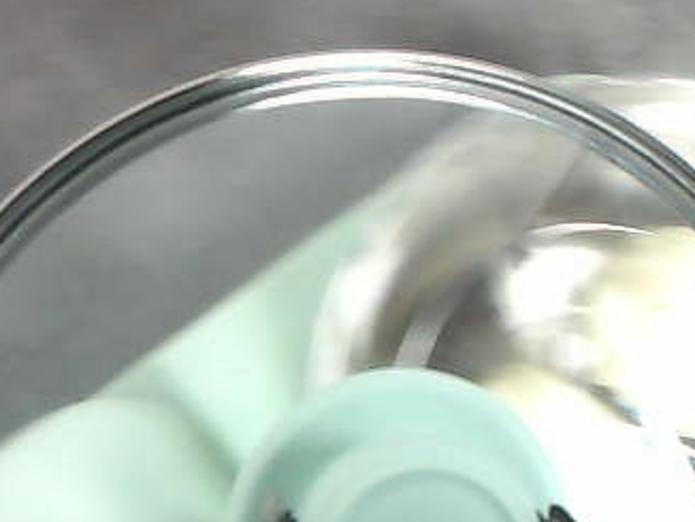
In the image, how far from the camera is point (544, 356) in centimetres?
18.8

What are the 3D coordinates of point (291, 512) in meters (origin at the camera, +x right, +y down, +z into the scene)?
(-0.007, 0.031, 0.119)

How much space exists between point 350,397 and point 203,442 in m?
0.156

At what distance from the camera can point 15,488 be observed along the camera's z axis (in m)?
0.257

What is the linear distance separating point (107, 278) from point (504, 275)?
20.3 centimetres

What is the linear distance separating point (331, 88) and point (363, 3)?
220 millimetres

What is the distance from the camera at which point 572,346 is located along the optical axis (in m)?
0.188

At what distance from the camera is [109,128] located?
164mm

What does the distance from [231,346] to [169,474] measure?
0.162ft

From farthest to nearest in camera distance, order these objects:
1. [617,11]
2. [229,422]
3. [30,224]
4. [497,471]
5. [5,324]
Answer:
[617,11] > [5,324] > [229,422] > [30,224] > [497,471]

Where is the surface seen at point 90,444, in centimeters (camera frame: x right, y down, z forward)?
(-6.7, 4.8, 25.9)

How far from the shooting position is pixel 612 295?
0.617ft

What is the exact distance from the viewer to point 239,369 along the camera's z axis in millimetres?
292

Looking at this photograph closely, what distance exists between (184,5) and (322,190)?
0.087 meters

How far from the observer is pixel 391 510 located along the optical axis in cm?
11.0

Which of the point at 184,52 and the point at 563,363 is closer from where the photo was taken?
the point at 563,363

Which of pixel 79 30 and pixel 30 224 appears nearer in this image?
pixel 30 224

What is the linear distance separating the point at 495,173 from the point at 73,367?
8.38 inches

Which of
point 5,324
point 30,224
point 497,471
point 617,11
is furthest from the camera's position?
point 617,11

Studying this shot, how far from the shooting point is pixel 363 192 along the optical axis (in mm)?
365

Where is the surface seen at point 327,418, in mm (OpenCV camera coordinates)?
(-3, 20, 125)

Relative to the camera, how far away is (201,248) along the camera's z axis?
14.15 inches

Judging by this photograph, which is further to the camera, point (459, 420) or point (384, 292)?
point (384, 292)
